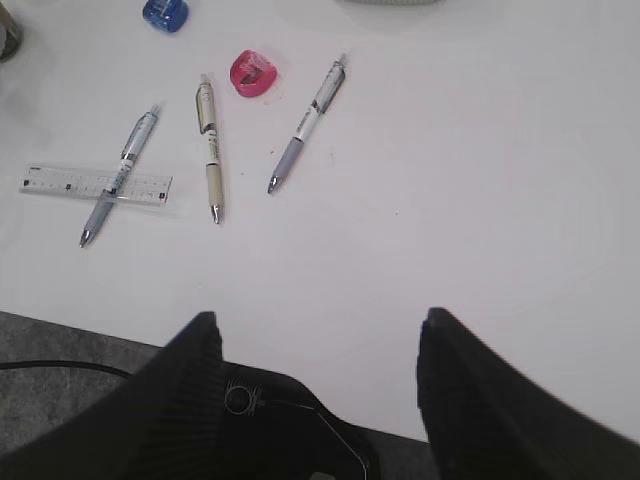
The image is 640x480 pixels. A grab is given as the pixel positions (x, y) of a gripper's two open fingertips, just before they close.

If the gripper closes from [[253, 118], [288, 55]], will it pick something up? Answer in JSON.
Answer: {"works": false, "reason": "slips"}

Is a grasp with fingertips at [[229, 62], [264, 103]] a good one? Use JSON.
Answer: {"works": true}

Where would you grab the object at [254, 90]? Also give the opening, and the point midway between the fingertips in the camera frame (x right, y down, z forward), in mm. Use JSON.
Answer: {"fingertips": [[224, 93], [284, 61]], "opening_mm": 64, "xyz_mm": [-64, -136, 466]}

